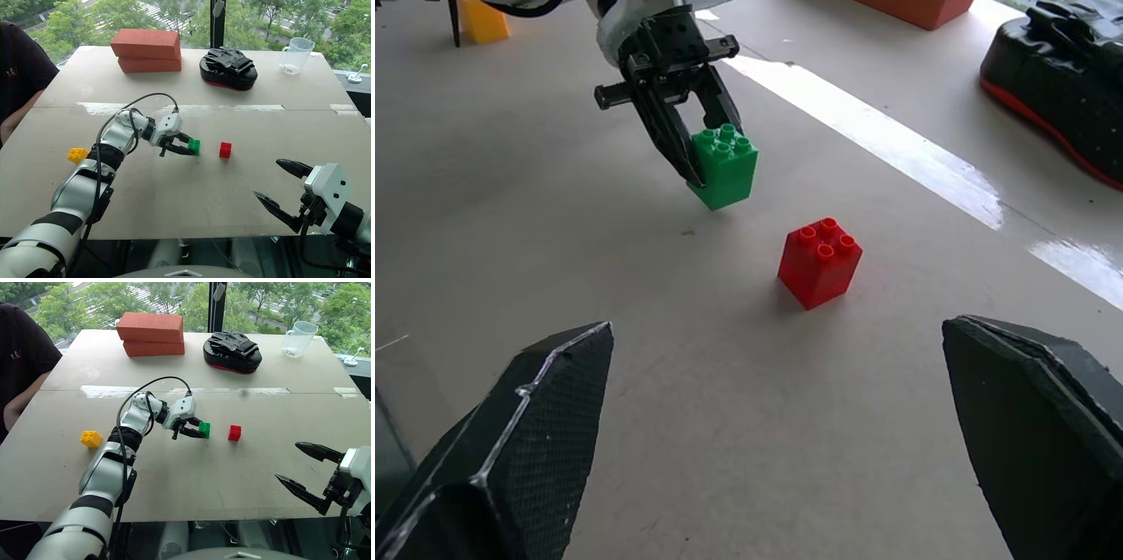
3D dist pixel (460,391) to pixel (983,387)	9 inches
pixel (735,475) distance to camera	8 inches
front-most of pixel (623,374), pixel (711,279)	pixel (623,374)
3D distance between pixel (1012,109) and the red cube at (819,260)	13 inches
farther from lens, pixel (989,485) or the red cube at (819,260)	the red cube at (819,260)
